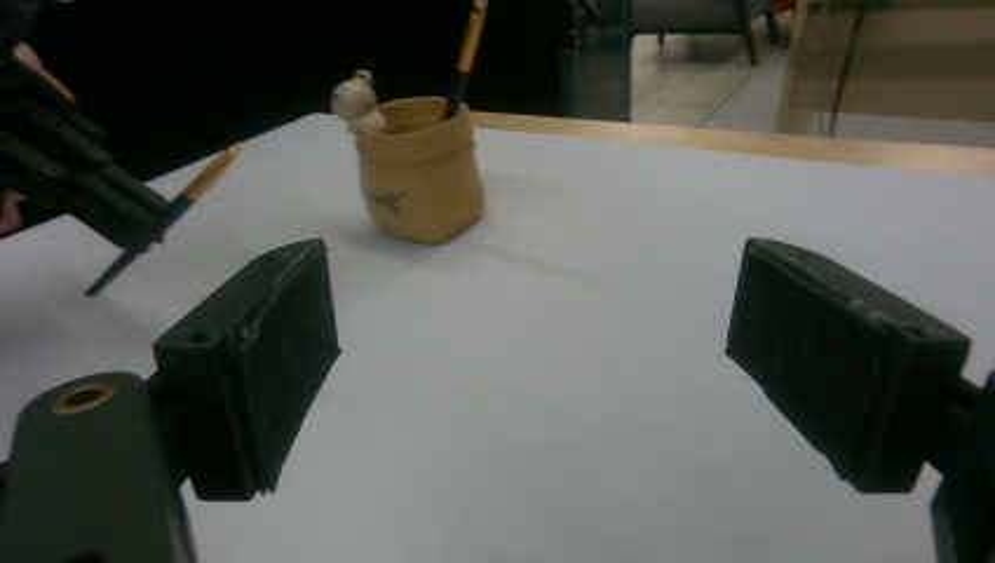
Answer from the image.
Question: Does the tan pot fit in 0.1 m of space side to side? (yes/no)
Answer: Yes.

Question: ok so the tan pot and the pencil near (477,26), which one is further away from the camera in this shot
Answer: The tan pot.

